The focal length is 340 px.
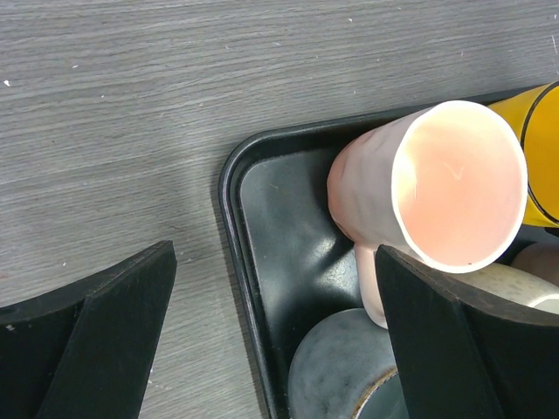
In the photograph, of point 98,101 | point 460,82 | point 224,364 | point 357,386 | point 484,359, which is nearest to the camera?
point 484,359

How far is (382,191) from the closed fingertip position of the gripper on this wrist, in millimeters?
62

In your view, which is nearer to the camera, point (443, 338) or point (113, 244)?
point (443, 338)

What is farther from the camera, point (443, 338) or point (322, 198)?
point (322, 198)

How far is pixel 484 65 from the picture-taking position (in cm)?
28.7

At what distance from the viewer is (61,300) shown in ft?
0.270

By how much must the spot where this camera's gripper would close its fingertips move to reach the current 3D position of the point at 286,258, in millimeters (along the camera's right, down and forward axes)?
(7, 17, 90)

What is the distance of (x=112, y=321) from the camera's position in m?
0.093

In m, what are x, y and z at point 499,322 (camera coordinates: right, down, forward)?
(0.044, 0.022, 0.067)

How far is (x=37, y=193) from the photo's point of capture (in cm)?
19.6

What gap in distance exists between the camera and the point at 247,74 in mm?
230

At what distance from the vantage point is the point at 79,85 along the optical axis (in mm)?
201

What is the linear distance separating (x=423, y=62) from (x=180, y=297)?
253mm

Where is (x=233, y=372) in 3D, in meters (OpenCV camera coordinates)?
(-0.031, 0.110, 0.233)

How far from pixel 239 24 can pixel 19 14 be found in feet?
0.413

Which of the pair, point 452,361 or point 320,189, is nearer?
point 452,361

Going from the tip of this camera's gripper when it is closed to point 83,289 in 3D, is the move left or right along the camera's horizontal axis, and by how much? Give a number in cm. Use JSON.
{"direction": "left", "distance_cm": 5.0}

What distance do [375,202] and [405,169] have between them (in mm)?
94

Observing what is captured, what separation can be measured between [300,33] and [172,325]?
0.709ft

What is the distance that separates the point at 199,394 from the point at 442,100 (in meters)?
0.286

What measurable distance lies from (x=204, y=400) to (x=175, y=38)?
0.237 meters

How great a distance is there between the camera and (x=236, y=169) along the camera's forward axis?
0.214 meters

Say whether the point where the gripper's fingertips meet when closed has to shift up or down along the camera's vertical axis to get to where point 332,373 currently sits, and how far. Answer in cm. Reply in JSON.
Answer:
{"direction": "down", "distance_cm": 6.6}

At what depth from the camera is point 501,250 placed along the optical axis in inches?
7.13

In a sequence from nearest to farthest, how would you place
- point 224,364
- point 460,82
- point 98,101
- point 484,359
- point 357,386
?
point 484,359 < point 357,386 < point 98,101 < point 224,364 < point 460,82

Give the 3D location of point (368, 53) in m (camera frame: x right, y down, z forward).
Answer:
(0.066, -0.118, 0.255)

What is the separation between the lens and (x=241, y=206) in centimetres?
22.9
